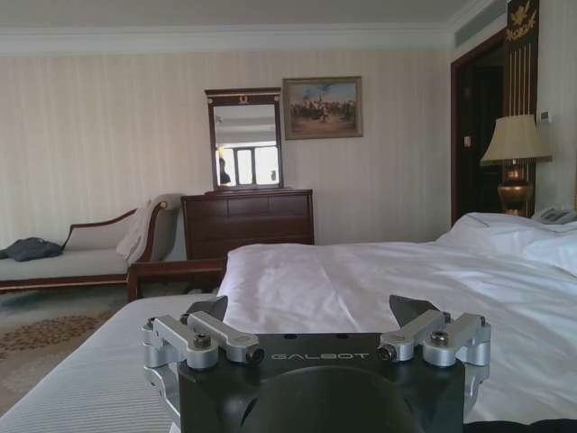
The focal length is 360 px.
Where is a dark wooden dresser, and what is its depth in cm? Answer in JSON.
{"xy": [223, 221], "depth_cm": 317.4}
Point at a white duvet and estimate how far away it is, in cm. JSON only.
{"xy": [281, 288], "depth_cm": 105.1}
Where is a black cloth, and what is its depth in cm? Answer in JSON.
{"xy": [32, 248], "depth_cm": 303.1}
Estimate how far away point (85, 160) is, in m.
3.462
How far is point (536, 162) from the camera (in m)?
2.602
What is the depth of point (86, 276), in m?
2.880
